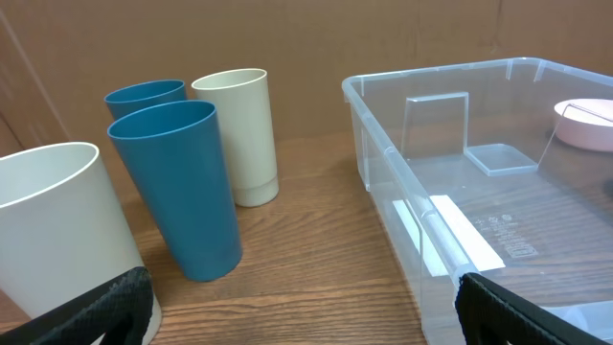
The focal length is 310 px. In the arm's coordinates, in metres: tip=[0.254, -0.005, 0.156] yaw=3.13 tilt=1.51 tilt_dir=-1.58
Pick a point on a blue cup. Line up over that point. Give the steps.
Blue cup: pixel (167, 139)
Spot straight below the gripper: below the image
Gap right in the image ≈ -0.105 m
Gap up in the image ≈ 0.149 m
Image right, in the arm's axes = (cos(yaw), sin(yaw)) = (cos(3.13), sin(3.13)) = (-1.000, 0.012)
Image up, in the arm's axes = (-sin(yaw), cos(yaw)) = (-0.012, -1.000)
Move = gap right * image right + gap up * image up = -0.105 * (-1.000, 0.012) + 0.149 * (-0.012, -1.000) = (0.103, -0.150) m
Goal = tip + move = (0.254, -0.005) + (0.103, -0.150) = (0.357, -0.155) m
Distance to move = sqrt(0.103^2 + (-0.150)^2) = 0.182 m
Lined up to begin with (within 0.02 m)? 0.182 >= 0.02, so no
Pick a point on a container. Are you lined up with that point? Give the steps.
Container: pixel (492, 195)
Spot straight below the gripper: below the image
Gap right in the image ≈ 0.218 m
Gap up in the image ≈ 0.254 m
Image right, in the arm's axes = (cos(yaw), sin(yaw)) = (cos(3.13), sin(3.13)) = (-1.000, 0.012)
Image up, in the arm's axes = (-sin(yaw), cos(yaw)) = (-0.012, -1.000)
Move = gap right * image right + gap up * image up = 0.218 * (-1.000, 0.012) + 0.254 * (-0.012, -1.000) = (-0.221, -0.251) m
Goal = tip + move = (0.254, -0.005) + (-0.221, -0.251) = (0.033, -0.256) m
Distance to move = sqrt((-0.221)^2 + (-0.251)^2) = 0.334 m
Lined up (within 0.02 m)? 0.334 >= 0.02, so no
